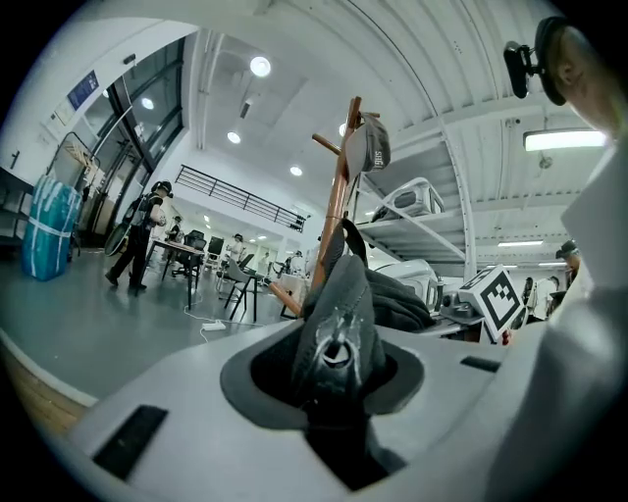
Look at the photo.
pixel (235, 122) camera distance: 143.5 inches.
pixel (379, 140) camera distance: 11.7 inches.
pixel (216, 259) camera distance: 156.2 inches.
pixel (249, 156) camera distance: 204.8 inches.
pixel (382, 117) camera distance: 49.1 inches.
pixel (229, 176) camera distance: 197.2 inches.
